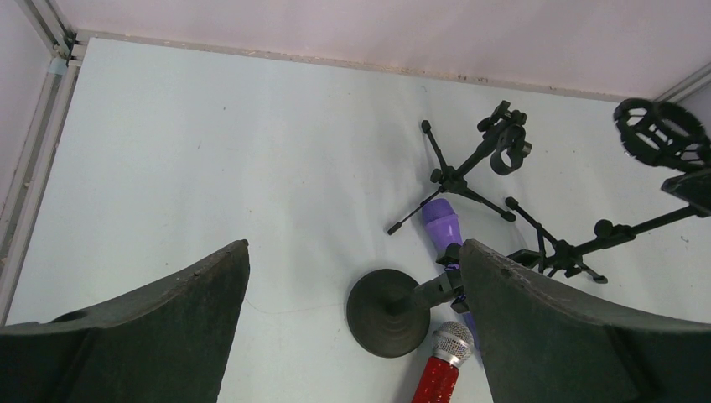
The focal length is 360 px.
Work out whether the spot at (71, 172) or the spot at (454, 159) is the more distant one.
The spot at (454, 159) is the farther one.
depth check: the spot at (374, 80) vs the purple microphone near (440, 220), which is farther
I think the spot at (374, 80).
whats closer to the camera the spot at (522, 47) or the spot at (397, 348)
The spot at (397, 348) is the nearer one.
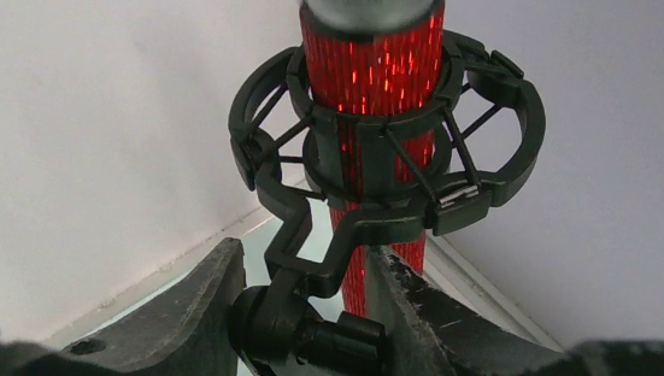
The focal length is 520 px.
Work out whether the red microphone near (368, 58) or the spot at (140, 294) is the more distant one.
The spot at (140, 294) is the farther one.
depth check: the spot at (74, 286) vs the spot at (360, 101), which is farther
I think the spot at (74, 286).
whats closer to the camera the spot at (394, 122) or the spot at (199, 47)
The spot at (394, 122) is the nearer one.
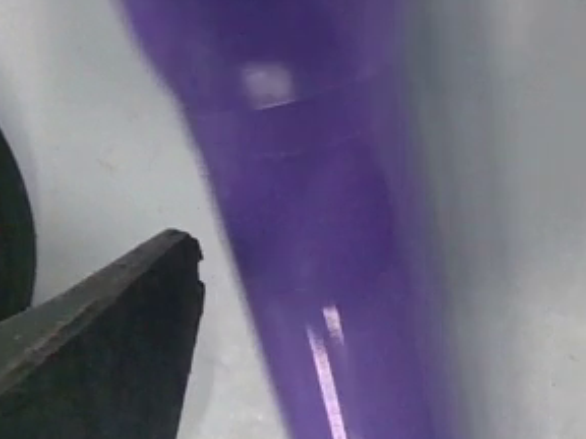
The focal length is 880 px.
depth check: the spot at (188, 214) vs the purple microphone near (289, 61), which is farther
I think the spot at (188, 214).
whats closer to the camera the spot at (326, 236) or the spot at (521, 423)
The spot at (326, 236) is the nearer one.
